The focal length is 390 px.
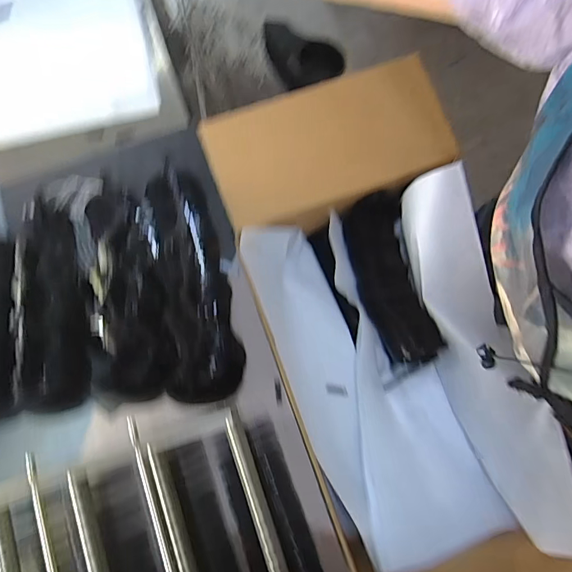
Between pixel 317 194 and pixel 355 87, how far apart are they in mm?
145

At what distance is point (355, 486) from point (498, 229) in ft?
1.058

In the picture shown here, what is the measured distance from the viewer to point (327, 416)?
18.67 inches

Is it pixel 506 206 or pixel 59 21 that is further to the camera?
pixel 59 21

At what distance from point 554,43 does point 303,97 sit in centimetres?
30.0

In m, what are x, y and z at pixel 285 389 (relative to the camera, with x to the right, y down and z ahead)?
(0.000, 0.117, 0.443)

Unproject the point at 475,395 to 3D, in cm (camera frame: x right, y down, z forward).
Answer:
(21.4, 12.4, 44.5)

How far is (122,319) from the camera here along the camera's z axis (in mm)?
393

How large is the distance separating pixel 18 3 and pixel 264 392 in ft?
1.955

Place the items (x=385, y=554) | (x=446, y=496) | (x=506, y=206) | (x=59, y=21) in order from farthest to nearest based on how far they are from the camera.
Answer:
(x=59, y=21) > (x=446, y=496) > (x=385, y=554) > (x=506, y=206)

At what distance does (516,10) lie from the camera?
0.249 meters

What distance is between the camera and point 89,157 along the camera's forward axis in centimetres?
48.8

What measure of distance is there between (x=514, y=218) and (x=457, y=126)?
4.748ft

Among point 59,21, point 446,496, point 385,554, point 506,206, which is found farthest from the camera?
point 59,21

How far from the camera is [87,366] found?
0.438 meters

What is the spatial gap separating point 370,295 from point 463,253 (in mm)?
117

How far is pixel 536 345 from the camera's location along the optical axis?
28.7cm

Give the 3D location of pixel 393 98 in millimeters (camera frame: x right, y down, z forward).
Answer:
(135, -235, 494)

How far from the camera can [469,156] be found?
4.971 feet

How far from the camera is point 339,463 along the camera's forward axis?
0.457 metres

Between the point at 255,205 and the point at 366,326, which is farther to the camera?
the point at 366,326

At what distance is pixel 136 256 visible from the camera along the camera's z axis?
0.438 m

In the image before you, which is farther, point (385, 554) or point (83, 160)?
point (83, 160)
